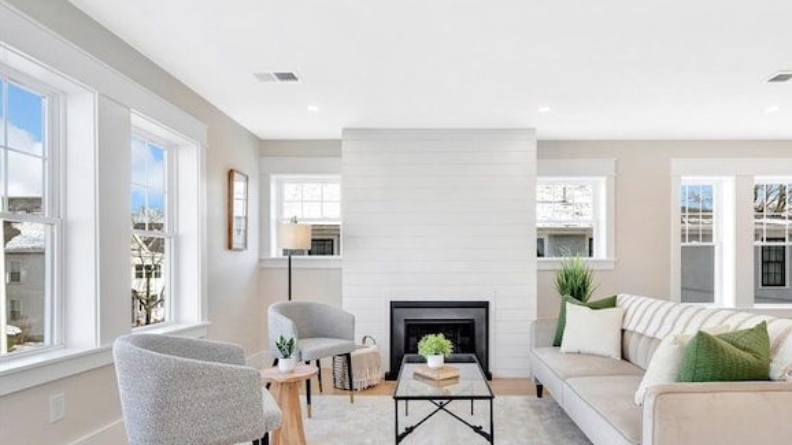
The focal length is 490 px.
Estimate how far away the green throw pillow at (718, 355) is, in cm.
196.0
